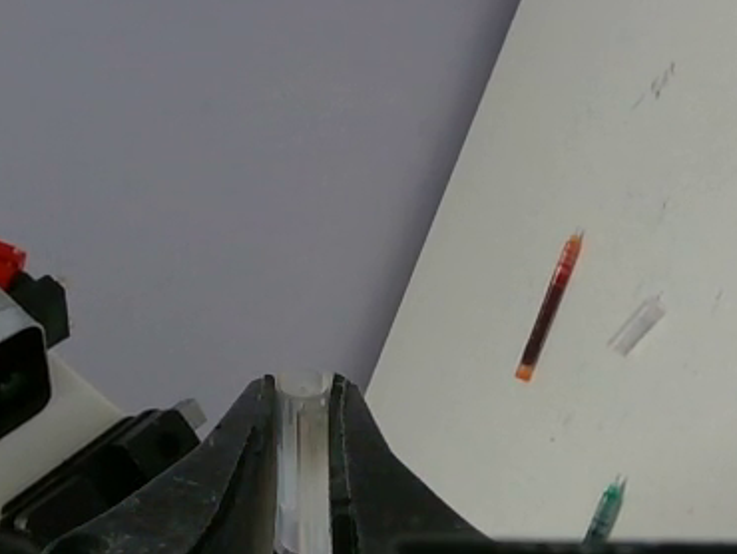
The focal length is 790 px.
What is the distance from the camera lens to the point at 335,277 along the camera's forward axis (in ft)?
2.636

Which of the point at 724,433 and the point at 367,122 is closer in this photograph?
the point at 724,433

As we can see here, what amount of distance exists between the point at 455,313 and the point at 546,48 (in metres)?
0.256

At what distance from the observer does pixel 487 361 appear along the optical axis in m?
0.652

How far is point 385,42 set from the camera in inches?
30.85

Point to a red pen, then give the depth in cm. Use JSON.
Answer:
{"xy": [550, 309], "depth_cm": 60.2}

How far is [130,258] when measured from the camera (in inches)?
28.34

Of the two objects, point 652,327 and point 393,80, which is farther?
point 393,80

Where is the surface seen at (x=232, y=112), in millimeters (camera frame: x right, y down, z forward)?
(-129, -154, 735)

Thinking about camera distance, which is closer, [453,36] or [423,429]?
[423,429]

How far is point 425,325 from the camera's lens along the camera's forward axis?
75.7 cm

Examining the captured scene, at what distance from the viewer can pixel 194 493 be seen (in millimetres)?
91

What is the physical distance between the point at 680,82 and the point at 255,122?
37.4 cm

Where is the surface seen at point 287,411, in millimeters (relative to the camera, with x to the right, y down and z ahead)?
(-15, 25, 143)

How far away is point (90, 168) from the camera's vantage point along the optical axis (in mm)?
693

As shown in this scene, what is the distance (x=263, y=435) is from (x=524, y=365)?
1.679 feet

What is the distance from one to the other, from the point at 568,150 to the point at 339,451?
58.1cm

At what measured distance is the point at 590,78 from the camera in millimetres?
657
